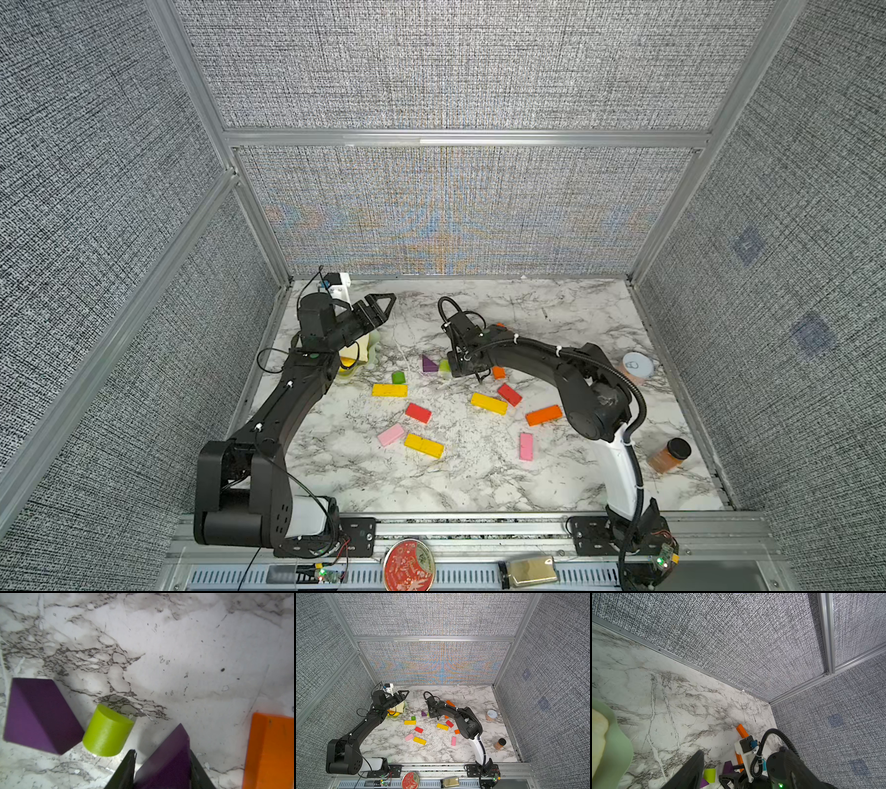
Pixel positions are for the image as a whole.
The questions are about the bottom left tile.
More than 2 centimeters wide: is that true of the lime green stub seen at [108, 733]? yes
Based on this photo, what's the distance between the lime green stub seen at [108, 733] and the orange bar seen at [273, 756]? 12.9 centimeters
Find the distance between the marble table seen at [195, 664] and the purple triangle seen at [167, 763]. 7.5 centimeters
